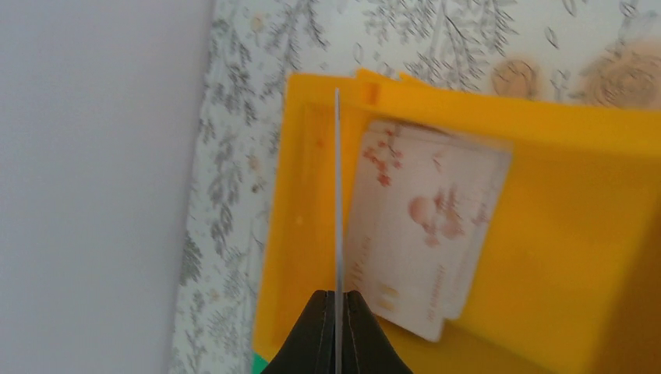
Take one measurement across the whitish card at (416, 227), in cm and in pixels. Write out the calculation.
Physical size: about 6.3 cm
Endpoints: (350, 206), (481, 248)
Size in the image = sqrt((481 - 350)^2 + (248 - 206)^2) = 138 px
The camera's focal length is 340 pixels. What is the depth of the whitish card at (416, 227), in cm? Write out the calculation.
Distance from the camera = focal length * physical size / size in the image = 340 * 6.3 / 138 = 15.5 cm
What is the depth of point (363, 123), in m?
0.15
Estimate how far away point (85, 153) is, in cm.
22.3
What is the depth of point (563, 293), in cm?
14.6
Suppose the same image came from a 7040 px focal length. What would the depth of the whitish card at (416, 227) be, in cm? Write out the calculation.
Distance from the camera = focal length * physical size / size in the image = 7040 * 6.3 / 138 = 321.4 cm
